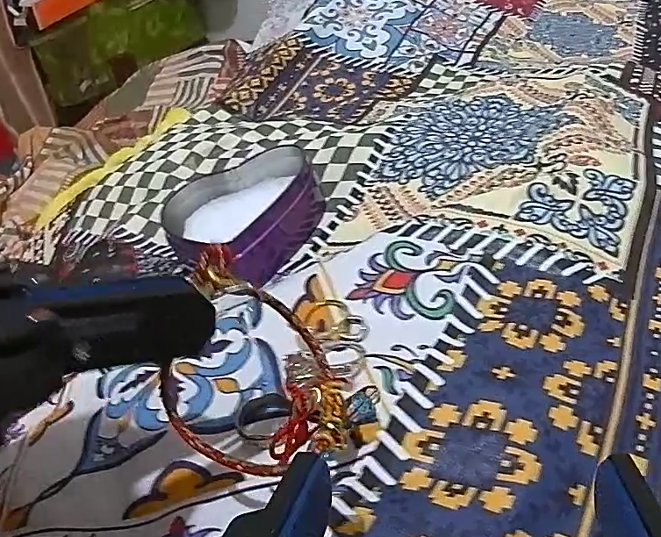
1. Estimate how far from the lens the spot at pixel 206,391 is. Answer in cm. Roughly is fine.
20
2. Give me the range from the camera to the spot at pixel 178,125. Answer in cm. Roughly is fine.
49
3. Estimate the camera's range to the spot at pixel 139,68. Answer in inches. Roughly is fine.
49
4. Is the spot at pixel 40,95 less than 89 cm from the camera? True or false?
false
